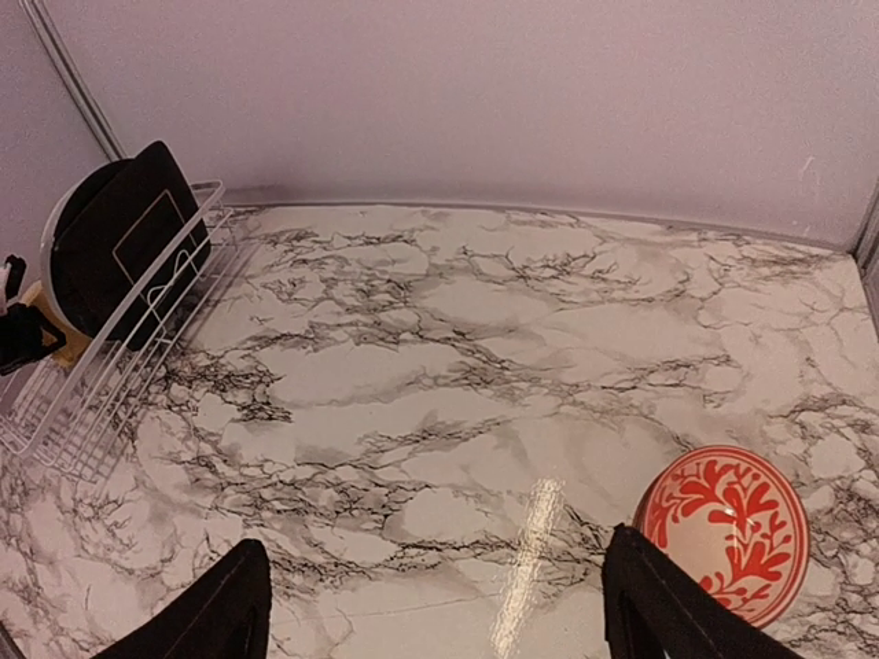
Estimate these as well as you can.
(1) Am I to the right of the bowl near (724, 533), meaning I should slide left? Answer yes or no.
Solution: no
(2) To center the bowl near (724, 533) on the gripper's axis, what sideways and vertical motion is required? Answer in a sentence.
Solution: Aligning the claw with the bowl near (724, 533) in the gripper's frame takes 19.4 cm right and 14.4 cm down.
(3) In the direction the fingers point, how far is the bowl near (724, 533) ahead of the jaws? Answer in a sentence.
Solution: The bowl near (724, 533) lies ahead of the gripper tips, along the gripper axis, by 10.1 cm.
